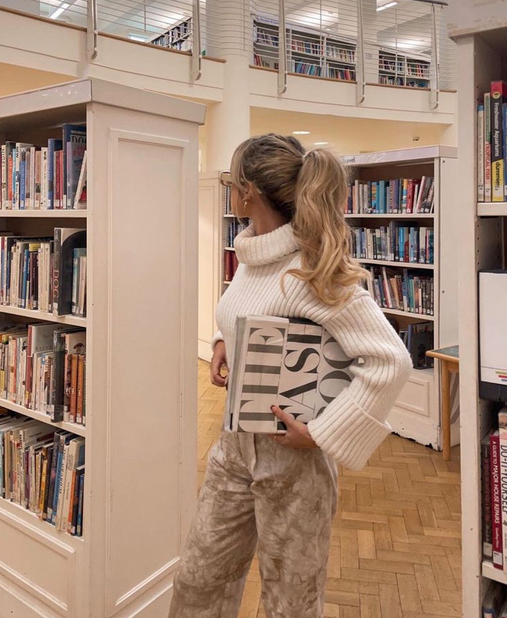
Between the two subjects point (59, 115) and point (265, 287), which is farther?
point (59, 115)

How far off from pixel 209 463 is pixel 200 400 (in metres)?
3.81

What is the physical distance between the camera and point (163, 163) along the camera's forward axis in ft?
7.14

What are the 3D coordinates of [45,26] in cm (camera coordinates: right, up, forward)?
(-208, 282, 606)

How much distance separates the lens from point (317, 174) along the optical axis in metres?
1.51

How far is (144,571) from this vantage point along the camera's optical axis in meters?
2.24

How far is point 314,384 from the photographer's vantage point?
5.01ft

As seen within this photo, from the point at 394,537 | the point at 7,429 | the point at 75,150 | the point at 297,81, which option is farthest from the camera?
the point at 297,81

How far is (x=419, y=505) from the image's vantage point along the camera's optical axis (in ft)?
11.2

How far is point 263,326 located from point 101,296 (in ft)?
2.58

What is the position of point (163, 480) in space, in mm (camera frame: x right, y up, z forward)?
(-343, -650, 2290)

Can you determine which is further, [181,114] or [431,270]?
[431,270]

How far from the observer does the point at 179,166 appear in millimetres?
2242

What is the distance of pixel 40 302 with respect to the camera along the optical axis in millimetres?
2206

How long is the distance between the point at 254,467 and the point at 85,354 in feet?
2.74

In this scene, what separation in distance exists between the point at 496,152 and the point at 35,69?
6.00 metres

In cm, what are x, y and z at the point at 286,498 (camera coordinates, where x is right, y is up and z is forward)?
(9, -49, 155)

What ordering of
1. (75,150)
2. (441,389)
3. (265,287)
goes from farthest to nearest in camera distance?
(441,389) → (75,150) → (265,287)

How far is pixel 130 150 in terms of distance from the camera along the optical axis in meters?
2.05

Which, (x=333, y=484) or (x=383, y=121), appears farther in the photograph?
(x=383, y=121)

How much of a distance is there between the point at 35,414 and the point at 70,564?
0.54m

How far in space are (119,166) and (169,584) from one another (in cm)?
159

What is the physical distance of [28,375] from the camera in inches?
89.9
